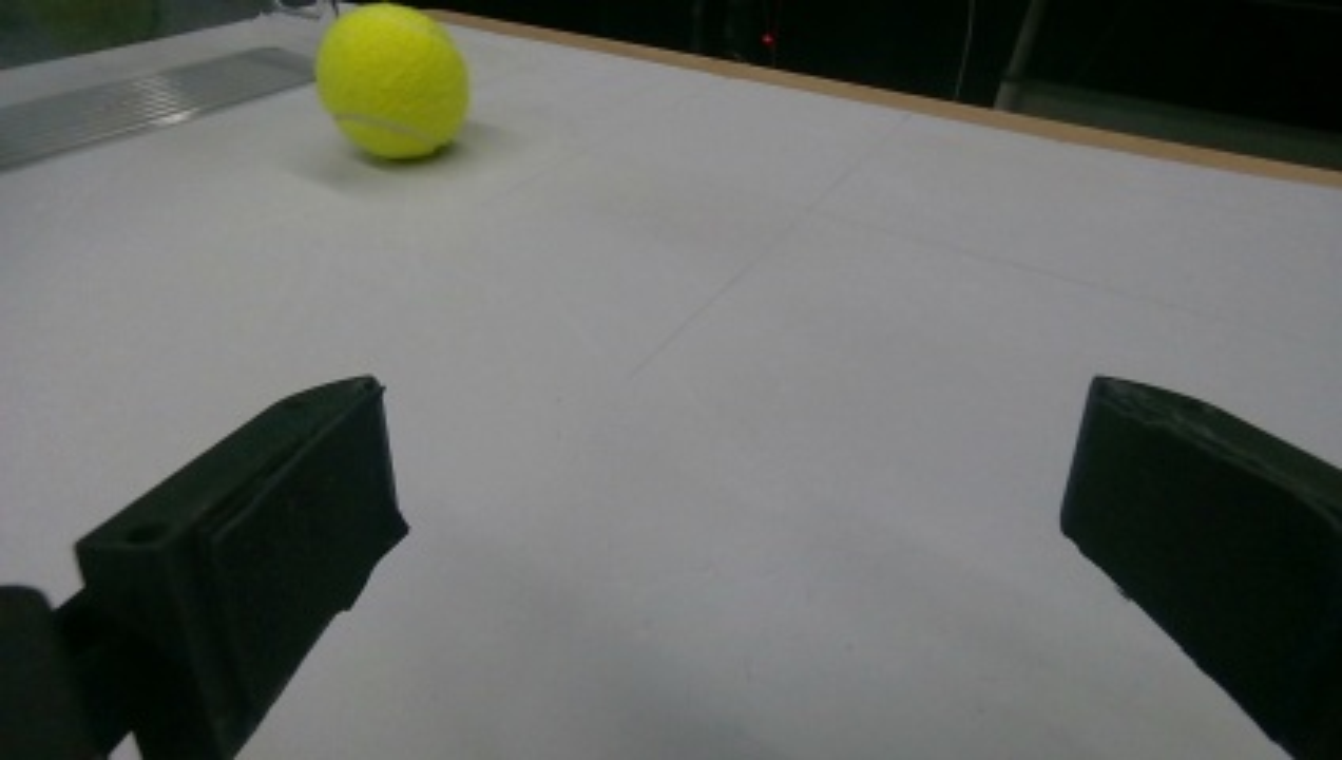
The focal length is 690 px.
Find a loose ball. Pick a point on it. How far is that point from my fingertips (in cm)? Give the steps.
Where the fingertips would meet: at (723, 432), depth ≈ 11.2 cm
Loose ball: at (394, 80), depth ≈ 29.1 cm
Forward = object depth − fingertip depth = 29.1 − 11.2 = 17.9 cm
Right of the fingertips ≈ -12.6 cm
Down from the fingertips ≈ -13.7 cm
Total distance = √(forward² + right² + down²) = √(17.9² + (-12.6)² + (-13.7)²) = 25.8 cm
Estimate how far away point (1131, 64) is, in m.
1.308
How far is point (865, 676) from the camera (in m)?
0.138
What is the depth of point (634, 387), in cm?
20.5
